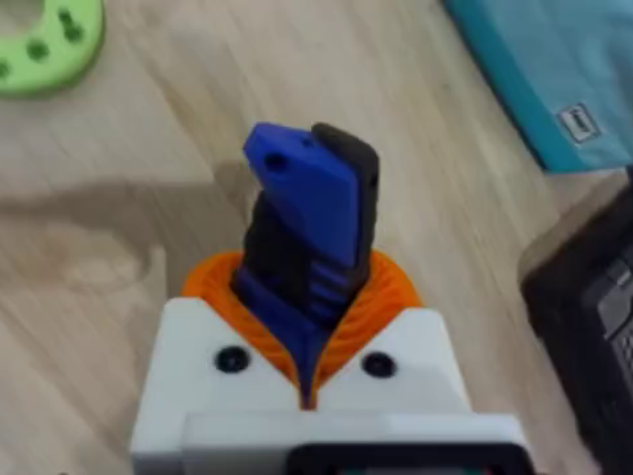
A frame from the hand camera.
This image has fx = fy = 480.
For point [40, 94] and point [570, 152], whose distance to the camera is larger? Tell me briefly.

It would be point [570, 152].

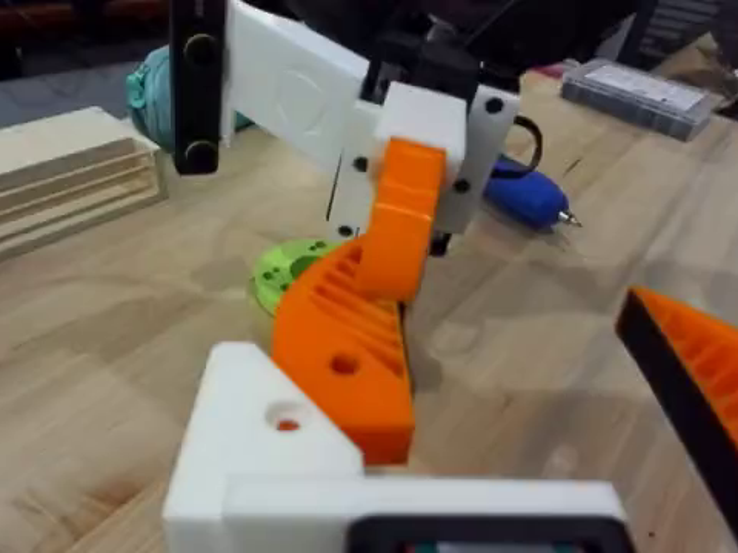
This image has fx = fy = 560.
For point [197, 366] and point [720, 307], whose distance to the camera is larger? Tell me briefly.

It would be point [720, 307].

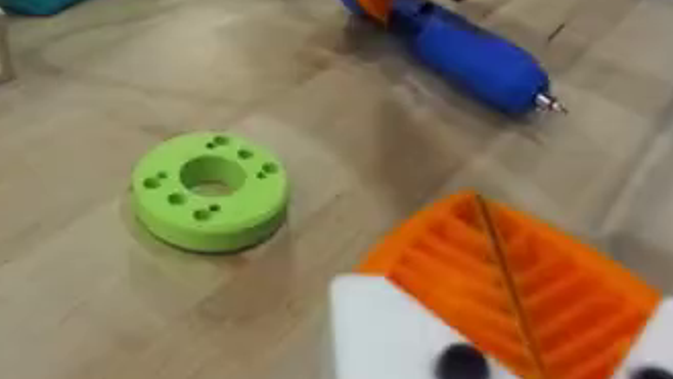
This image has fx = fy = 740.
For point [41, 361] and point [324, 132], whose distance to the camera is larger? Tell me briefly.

It would be point [324, 132].

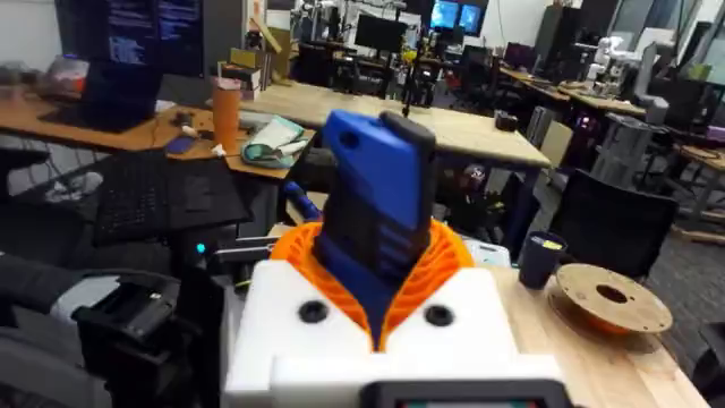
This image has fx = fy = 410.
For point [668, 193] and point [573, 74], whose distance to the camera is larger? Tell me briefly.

It would be point [573, 74].

